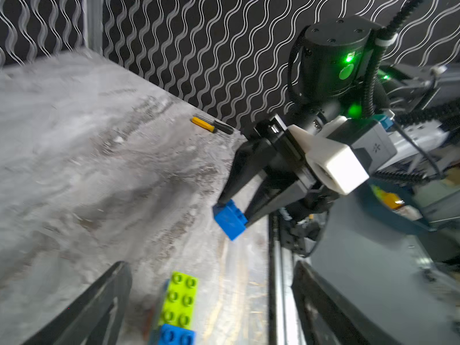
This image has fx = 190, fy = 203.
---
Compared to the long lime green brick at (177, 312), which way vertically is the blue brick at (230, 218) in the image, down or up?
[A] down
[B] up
B
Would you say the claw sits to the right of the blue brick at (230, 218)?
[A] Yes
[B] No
B
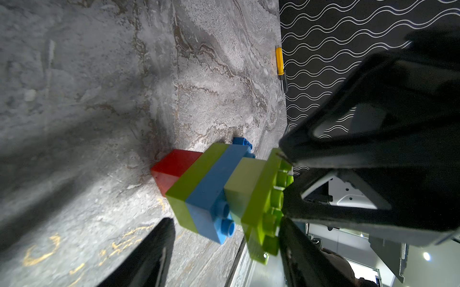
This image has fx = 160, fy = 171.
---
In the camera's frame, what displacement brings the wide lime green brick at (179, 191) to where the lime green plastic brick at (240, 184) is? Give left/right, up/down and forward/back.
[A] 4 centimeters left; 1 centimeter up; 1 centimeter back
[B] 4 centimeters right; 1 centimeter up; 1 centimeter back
B
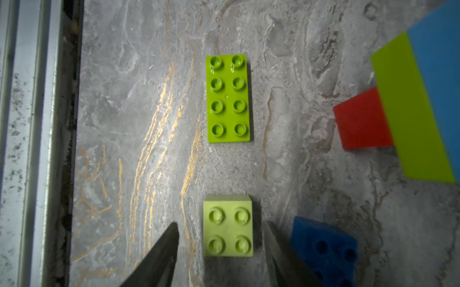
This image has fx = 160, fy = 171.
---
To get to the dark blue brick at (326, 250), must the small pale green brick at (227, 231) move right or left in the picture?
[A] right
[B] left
A
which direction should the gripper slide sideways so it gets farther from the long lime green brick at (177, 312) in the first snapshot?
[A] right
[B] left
A
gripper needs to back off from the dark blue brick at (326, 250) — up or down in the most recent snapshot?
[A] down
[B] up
B
